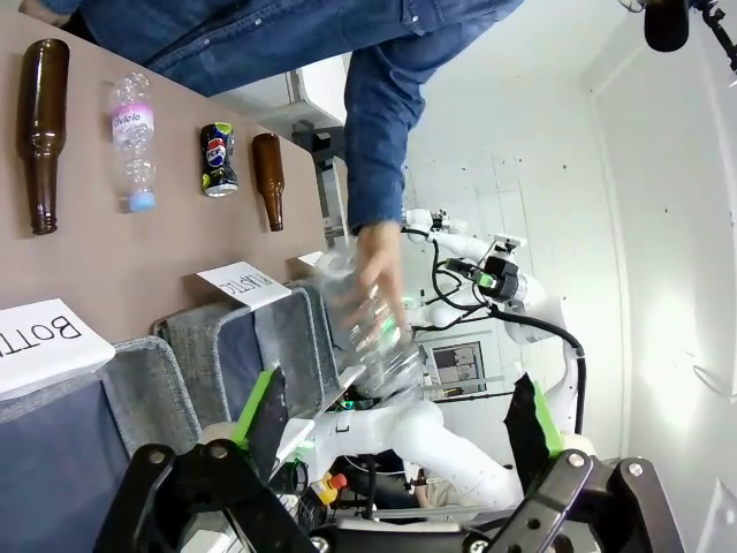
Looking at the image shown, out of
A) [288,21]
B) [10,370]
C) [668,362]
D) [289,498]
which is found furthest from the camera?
[668,362]

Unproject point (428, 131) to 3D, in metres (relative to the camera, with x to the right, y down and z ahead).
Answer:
(0.495, -1.235, 3.258)

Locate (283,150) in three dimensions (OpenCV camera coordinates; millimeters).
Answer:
(-200, -312, 941)

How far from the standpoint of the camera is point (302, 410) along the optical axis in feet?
2.309

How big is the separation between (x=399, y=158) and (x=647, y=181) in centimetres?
236.5

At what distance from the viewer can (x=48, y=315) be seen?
11.49 inches

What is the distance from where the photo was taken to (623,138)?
2388mm

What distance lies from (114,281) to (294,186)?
0.606 m

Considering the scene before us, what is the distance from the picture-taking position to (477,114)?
3.112 meters

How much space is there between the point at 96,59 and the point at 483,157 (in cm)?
312.7

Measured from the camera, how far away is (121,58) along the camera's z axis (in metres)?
0.432

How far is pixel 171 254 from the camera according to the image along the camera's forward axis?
1.709 ft

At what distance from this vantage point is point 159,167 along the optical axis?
511 millimetres

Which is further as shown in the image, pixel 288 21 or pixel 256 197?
pixel 256 197

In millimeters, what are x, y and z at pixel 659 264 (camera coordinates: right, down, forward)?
(1864, -116, 2230)

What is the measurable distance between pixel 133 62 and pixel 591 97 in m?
3.358

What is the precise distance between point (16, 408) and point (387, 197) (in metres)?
0.542

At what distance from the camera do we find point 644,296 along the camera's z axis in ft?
8.261

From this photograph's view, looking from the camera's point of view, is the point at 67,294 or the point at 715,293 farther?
the point at 715,293

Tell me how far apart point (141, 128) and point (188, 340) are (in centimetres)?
25.5

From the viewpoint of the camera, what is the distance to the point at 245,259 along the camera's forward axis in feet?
2.339

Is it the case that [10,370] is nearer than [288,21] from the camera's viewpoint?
Yes

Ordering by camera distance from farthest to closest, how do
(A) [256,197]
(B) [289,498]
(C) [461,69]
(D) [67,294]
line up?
(C) [461,69], (B) [289,498], (A) [256,197], (D) [67,294]
